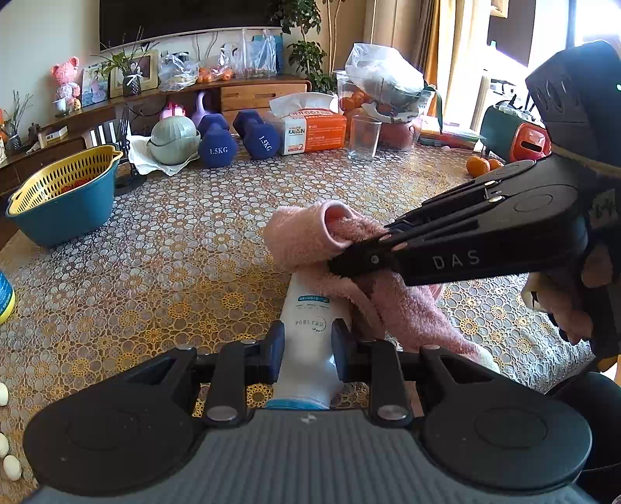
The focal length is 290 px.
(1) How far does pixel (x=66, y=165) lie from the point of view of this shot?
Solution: The depth is 324 mm.
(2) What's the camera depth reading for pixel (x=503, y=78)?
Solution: 1477 mm.
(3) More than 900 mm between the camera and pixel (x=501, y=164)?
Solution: No.
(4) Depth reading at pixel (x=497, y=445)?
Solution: Maybe 42 mm.
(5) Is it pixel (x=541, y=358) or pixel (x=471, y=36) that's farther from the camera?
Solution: Farther: pixel (x=471, y=36)
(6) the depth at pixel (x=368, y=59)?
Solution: About 444 mm.
